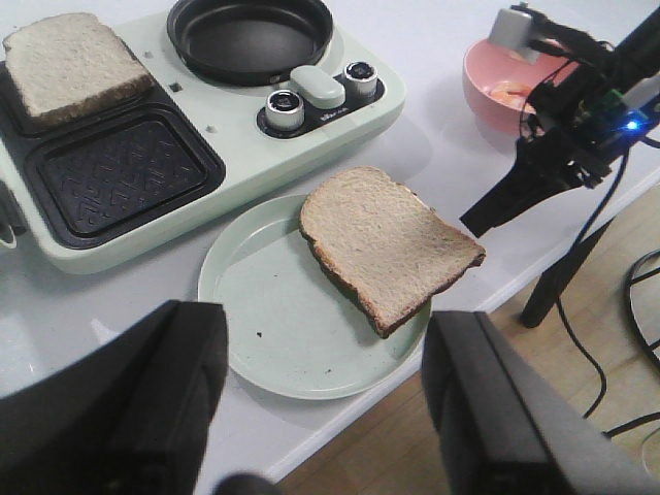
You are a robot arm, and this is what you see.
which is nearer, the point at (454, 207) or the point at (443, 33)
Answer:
point at (454, 207)
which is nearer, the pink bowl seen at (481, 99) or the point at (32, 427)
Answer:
point at (32, 427)
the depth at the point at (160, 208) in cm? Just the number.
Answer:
39.4
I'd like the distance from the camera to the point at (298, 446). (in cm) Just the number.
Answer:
35.1
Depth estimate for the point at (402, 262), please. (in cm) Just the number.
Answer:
40.3
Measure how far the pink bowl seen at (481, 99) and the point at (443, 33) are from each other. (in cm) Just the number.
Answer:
19.3
